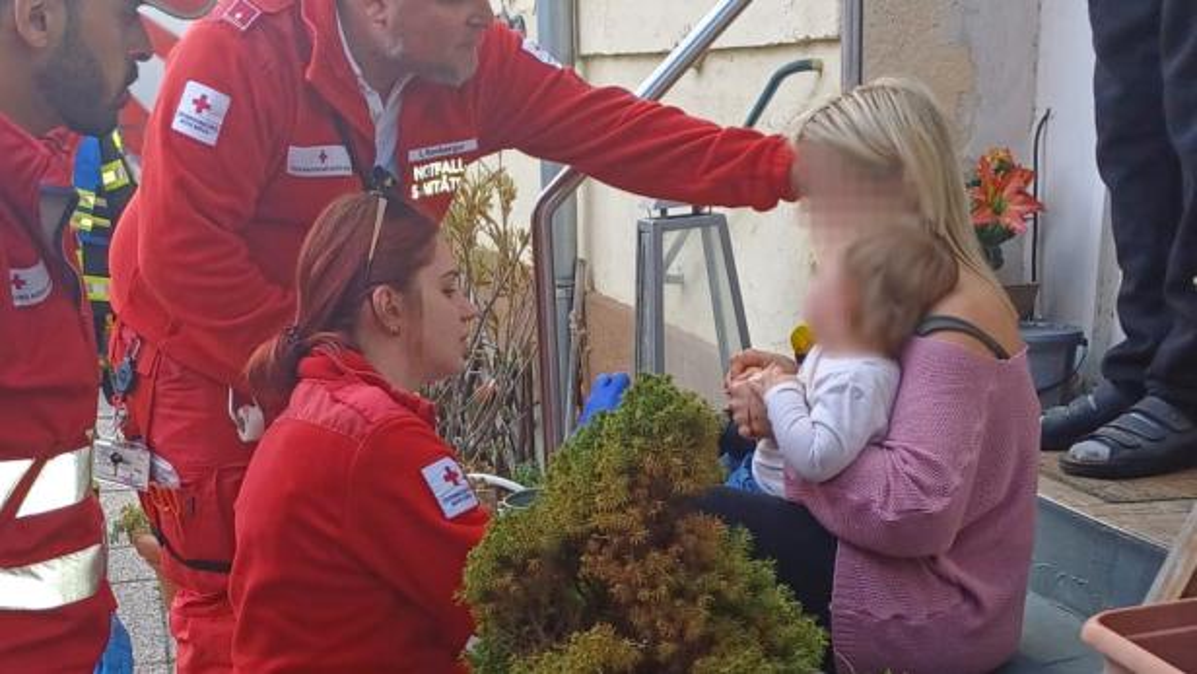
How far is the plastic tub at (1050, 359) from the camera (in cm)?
310.9
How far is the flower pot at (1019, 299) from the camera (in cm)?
326.0
